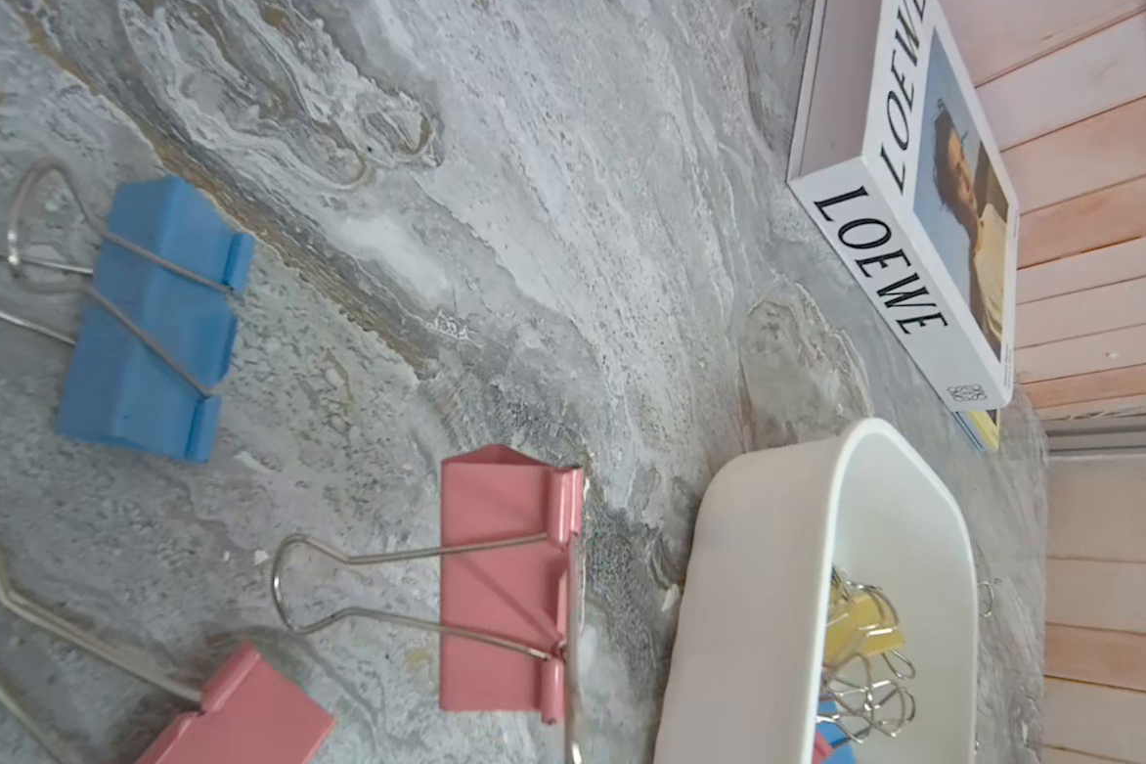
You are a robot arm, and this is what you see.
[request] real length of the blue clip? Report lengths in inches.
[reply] About 2.0 inches.
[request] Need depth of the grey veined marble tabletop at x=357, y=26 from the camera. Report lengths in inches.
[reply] I'd estimate 7.1 inches.
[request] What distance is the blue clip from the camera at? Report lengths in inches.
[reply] Somewhere near 5.0 inches.
